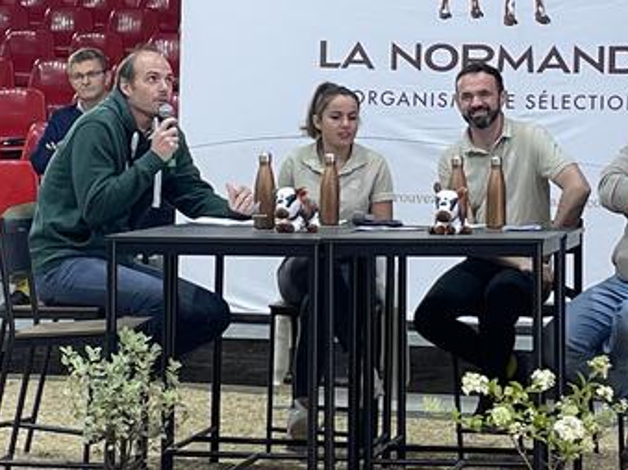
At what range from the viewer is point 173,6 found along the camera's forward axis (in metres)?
13.8

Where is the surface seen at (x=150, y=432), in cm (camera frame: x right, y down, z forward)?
(-44, 53, 544)

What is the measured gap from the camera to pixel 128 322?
608 cm

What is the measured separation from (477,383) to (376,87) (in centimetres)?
292

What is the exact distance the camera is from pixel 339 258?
5539 millimetres

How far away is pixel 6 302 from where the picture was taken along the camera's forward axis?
6010 millimetres

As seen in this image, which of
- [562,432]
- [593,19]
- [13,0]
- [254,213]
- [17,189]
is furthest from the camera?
[13,0]

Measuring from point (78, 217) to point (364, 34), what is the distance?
2.15 metres

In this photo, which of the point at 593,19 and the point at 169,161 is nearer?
the point at 169,161

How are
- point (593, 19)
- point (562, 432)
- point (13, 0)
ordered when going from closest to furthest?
point (562, 432) → point (593, 19) → point (13, 0)

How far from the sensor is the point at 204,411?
7.88 m

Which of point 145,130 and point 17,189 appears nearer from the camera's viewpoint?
point 145,130

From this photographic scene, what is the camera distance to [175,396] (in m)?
5.45

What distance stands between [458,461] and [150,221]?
52.0 inches

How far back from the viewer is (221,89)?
8083mm

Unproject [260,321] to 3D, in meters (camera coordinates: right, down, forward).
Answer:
(-0.18, 0.29, 6.69)

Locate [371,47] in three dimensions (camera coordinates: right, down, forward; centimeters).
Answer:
(23, -76, 801)

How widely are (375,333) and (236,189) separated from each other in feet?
2.15

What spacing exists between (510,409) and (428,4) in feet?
10.2

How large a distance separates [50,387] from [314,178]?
2088 millimetres

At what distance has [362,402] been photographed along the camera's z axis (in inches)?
233

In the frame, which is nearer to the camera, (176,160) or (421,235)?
(421,235)

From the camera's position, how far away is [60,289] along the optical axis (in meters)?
6.28
